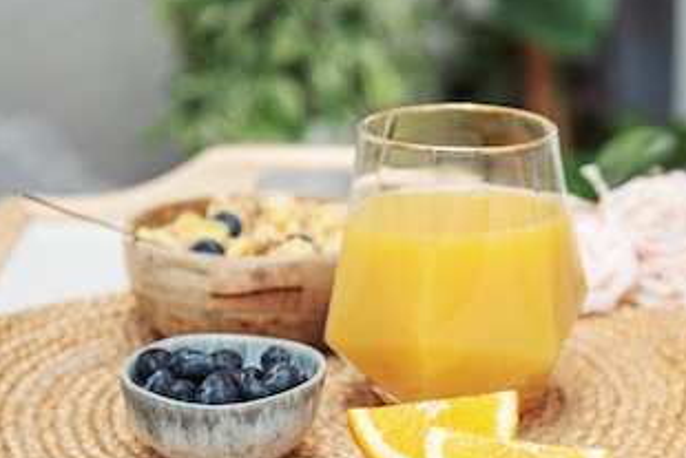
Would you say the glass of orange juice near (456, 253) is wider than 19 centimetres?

No

